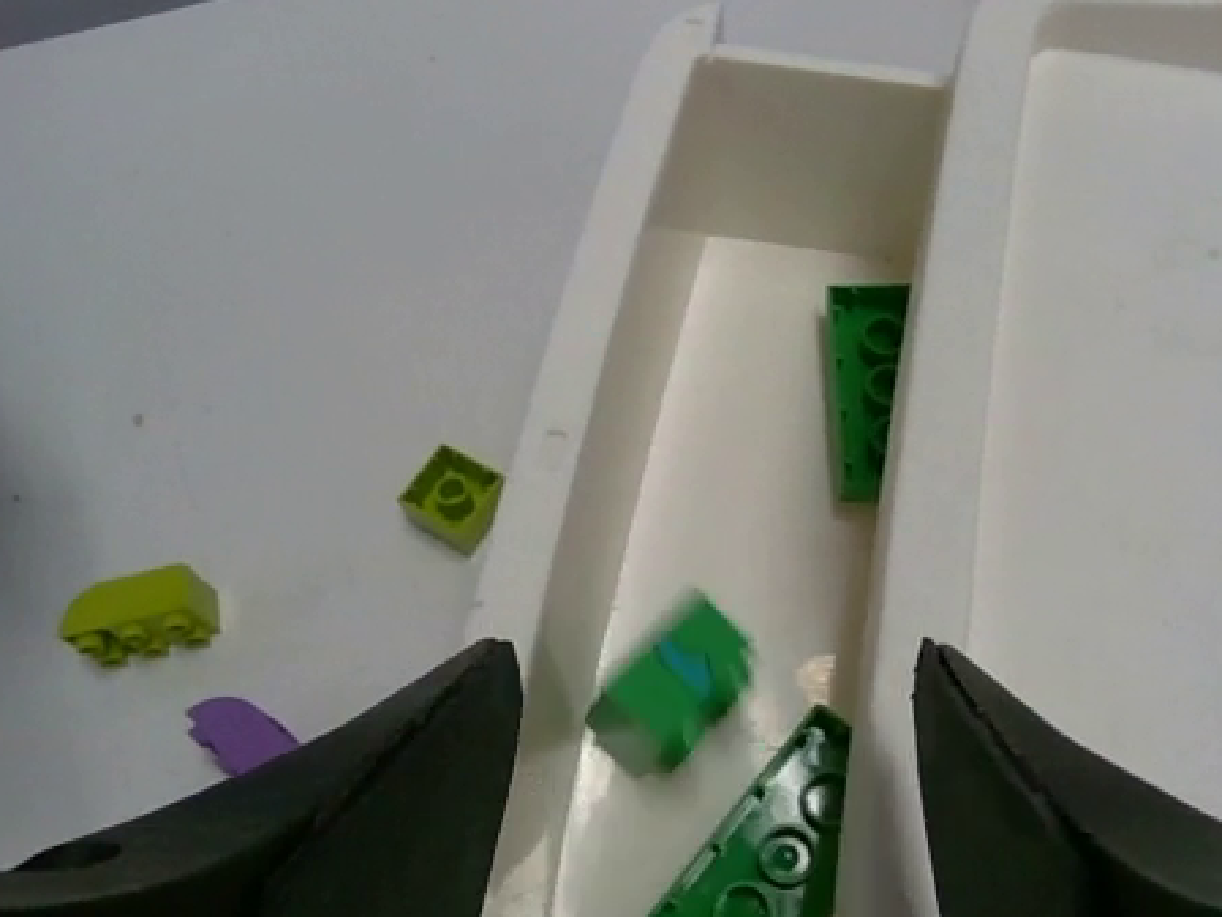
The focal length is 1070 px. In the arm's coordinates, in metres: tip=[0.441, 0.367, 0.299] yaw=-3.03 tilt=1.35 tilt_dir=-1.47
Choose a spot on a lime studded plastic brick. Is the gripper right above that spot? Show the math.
Lime studded plastic brick: pixel (164, 608)
Going straight down, the gripper lands at: (702, 830)
Gap right in the image ≈ -0.206 m
Gap up in the image ≈ 0.107 m
Image right, in the arm's axes = (cos(yaw), sin(yaw)) = (cos(-3.03), sin(-3.03)) = (-0.994, -0.111)
Image up, in the arm's axes = (-sin(yaw), cos(yaw)) = (0.111, -0.994)
Move = gap right · image right + gap up · image up = -0.206 · (-0.994, -0.111) + 0.107 · (0.111, -0.994) = (0.217, -0.083) m
New position = tip + move = (0.441, 0.367) + (0.217, -0.083) = (0.658, 0.284) m
Length of the move = √(0.217² + (-0.083)²) = 0.232 m
Lined up (within 0.02 m)? 0.232 ≥ 0.02, so no
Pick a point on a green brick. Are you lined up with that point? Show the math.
Green brick: pixel (453, 493)
Going straight down, the gripper lands at: (702, 830)
Gap right in the image ≈ -0.109 m
Gap up in the image ≈ 0.169 m
Image right, in the arm's axes = (cos(yaw), sin(yaw)) = (cos(-3.03), sin(-3.03)) = (-0.994, -0.111)
Image up, in the arm's axes = (-sin(yaw), cos(yaw)) = (0.111, -0.994)
Move = gap right · image right + gap up · image up = -0.109 · (-0.994, -0.111) + 0.169 · (0.111, -0.994) = (0.127, -0.156) m
New position = tip + move = (0.441, 0.367) + (0.127, -0.156) = (0.568, 0.211) m
Length of the move = √(0.127² + (-0.156)²) = 0.201 m
Lined up (within 0.02 m)? 0.201 ≥ 0.02, so no
